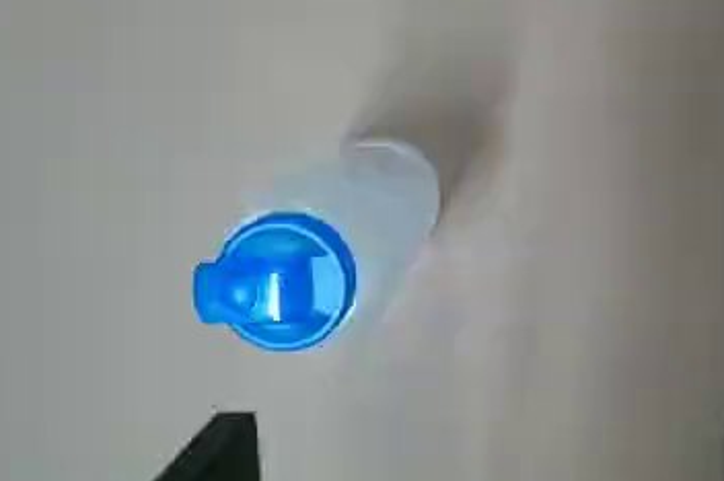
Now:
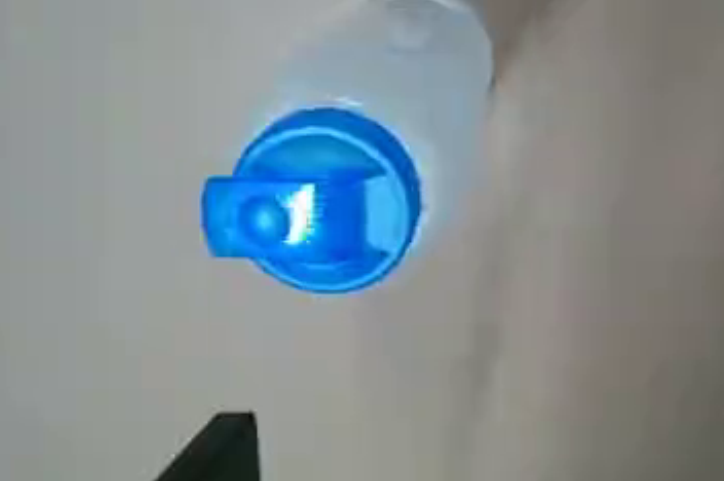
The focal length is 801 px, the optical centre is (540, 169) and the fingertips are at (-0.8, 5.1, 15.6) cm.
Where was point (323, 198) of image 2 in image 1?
[282, 276]
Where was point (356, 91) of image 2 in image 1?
[316, 203]
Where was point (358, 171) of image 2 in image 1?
[307, 254]
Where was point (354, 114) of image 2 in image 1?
[308, 216]
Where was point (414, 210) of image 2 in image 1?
[350, 282]
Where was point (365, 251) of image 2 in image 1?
[312, 315]
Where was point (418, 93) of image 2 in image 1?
[364, 206]
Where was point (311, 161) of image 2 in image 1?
[275, 249]
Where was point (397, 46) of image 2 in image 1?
[350, 176]
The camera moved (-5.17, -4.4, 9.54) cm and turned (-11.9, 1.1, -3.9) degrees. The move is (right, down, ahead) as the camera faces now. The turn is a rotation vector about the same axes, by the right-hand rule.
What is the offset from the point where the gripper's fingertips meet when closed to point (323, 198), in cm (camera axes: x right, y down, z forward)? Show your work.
Match in image 1: (282, 276)
Lens distortion: small
Corrected for the turn = (282, 276) rotated by (11.9, -1.1, 3.9) degrees = (265, 91)
Parallax in y = 91 - 198 = -107 px
Pixels from centre = 91 - 169 = -78 px
Depth = (focal length * move down - pixels from centre * move ahead) / parallax = (801 * (-4.4) - (-78) * 9.54) / (-107) = (-3524.4 - (-744.12)) / (-107) = -2780.28 / (-107) = 26.0 cm
Right of the camera = (x - centre x) * depth / focal length = (323 - 540) * 26.0 / 801 = -7.0 cm
Down from the camera = (y - centre y) * depth / focal length = (198 - 169) * 26.0 / 801 = 0.9 cm
Offset = (right, down, depth) - fingertips = (-7.0, 0.9, 26.0) - (-0.8, 5.1, 15.6) = (-6.2, -4.2, 10.4) cm
If I closed now, would that point be between the fingertips? no
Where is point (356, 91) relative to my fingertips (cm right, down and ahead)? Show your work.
Match in image 1: (316, 203)
Lens distortion: small
Corrected for the turn = (316, 203) rotated by (11.9, -1.1, 3.9) degrees = (300, 19)
Parallax in y = 19 - 91 = -72 px
Pixels from centre = 19 - 169 = -150 px
Depth = (focal length * move down - pixels from centre * move ahead) / parallax = (801 * (-4.4) - (-150) * 9.54) / (-72) = (-3524.4 - (-1431)) / (-72) = -2093.4 / (-72) = 29.1 cm
Right of the camera = (x - centre x) * depth / focal length = (356 - 540) * 29.1 / 801 = -6.7 cm
Down from the camera = (y - centre y) * depth / focal length = (91 - 169) * 29.1 / 801 = -2.8 cm
Offset = (right, down, depth) - fingertips = (-6.7, -2.8, 29.1) - (-0.8, 5.1, 15.6) = (-5.9, -7.9, 13.5) cm
If I closed now, would that point be between the fingertips? no
